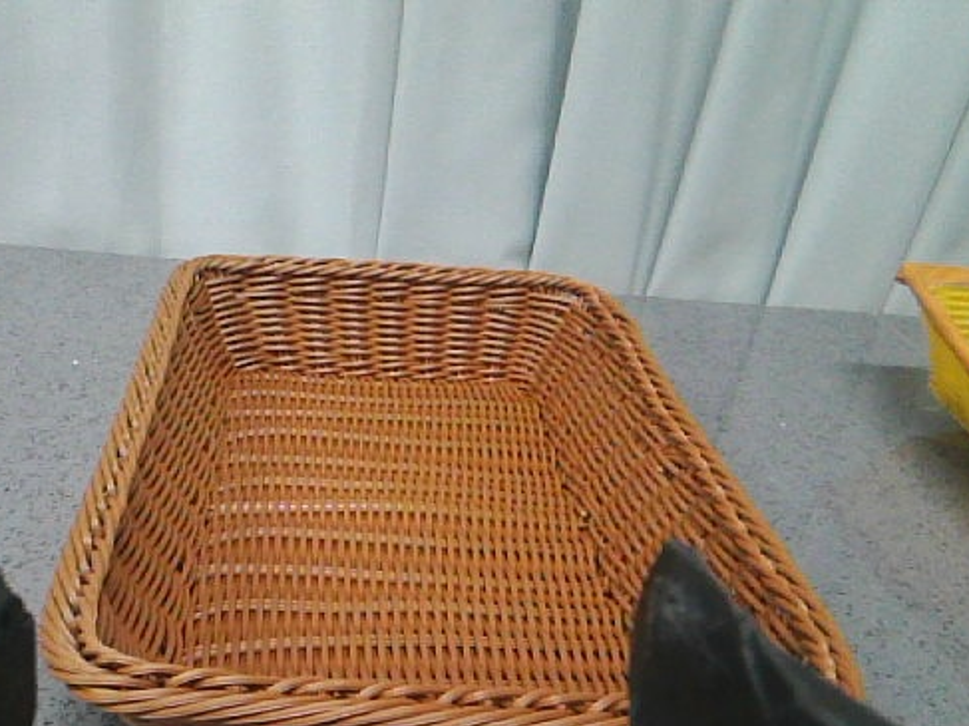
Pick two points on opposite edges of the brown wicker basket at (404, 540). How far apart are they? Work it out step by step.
Actual size: about 24.2 cm
Edge pixels: (76, 520), (765, 520)
Size in pixels = 765 - 76 = 689 px
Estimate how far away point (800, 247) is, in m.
0.73
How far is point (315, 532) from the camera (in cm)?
41.8
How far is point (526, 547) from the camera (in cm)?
42.3
